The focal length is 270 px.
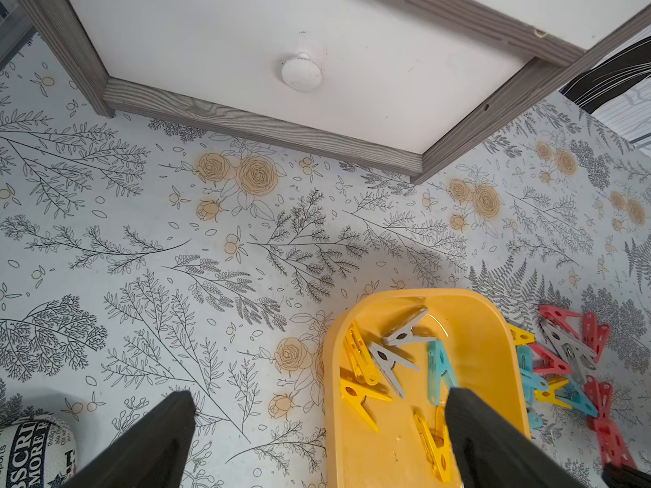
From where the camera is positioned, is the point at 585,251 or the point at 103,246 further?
the point at 585,251

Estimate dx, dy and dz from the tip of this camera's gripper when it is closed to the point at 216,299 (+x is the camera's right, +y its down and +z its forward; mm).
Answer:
(-90, -7, 137)

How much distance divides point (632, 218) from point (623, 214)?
0.018 meters

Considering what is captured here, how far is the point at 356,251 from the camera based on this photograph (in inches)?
11.02

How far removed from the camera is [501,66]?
190 mm

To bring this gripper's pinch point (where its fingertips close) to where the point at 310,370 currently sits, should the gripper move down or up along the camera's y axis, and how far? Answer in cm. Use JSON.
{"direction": "down", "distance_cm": 5.5}

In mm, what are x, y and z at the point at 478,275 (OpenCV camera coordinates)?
(172, 34, 318)

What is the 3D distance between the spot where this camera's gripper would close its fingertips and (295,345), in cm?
15.5

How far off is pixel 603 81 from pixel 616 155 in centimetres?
10.7

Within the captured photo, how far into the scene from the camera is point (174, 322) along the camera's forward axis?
0.219 meters

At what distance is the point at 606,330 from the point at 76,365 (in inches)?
21.58

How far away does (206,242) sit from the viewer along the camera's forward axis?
23.8 centimetres

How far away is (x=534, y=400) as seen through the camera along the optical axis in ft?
1.000

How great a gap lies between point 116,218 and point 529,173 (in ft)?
1.569

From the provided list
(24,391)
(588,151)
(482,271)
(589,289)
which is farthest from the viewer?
(588,151)

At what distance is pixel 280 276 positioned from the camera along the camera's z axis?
0.827ft

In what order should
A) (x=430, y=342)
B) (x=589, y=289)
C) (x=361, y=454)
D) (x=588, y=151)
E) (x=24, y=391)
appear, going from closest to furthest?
(x=24, y=391)
(x=361, y=454)
(x=430, y=342)
(x=589, y=289)
(x=588, y=151)

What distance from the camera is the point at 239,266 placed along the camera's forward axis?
0.243 m

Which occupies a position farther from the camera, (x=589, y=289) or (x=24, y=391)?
(x=589, y=289)

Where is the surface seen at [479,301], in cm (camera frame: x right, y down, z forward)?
(12.9, 4.6, 23.7)

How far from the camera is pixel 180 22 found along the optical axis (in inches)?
6.69

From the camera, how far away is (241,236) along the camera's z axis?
0.815ft

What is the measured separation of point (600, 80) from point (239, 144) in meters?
0.534

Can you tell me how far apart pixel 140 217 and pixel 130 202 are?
0.014 meters

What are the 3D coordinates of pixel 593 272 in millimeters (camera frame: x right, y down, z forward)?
(352, 35, 375)

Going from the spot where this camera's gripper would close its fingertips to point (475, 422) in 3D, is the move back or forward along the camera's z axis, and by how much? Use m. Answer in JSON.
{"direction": "back", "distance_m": 0.018}

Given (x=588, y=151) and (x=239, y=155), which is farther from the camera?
(x=588, y=151)
